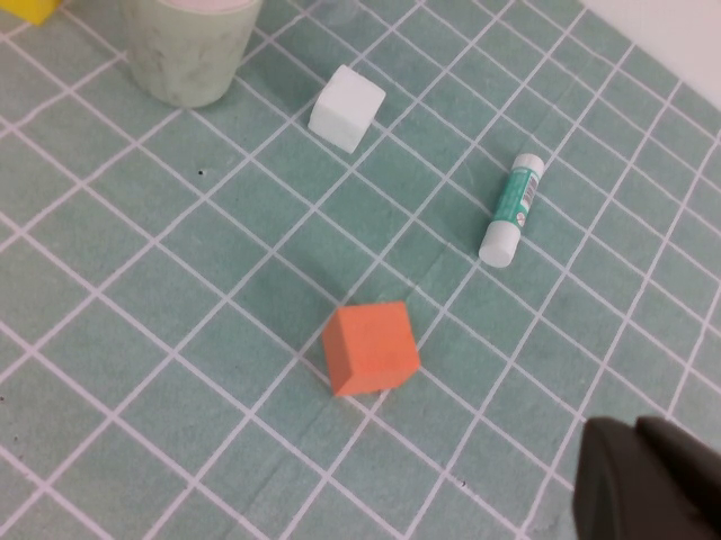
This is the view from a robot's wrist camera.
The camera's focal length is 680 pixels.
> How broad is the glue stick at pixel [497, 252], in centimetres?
approximately 2 centimetres
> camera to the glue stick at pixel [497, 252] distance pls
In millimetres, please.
approximately 414 millimetres
